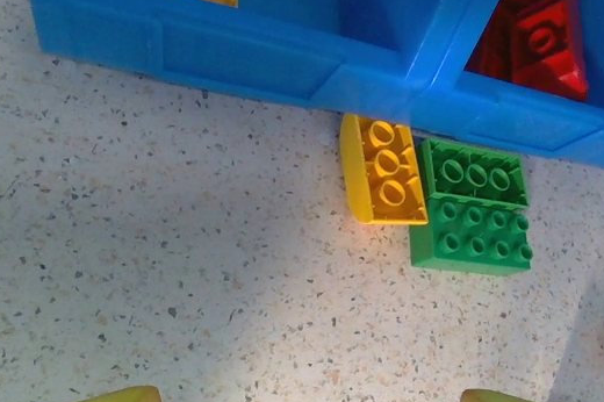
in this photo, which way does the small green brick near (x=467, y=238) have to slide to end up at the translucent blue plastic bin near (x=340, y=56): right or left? left
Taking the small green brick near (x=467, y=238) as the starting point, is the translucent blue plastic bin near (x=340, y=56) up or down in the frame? up
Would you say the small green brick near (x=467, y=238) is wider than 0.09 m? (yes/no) no
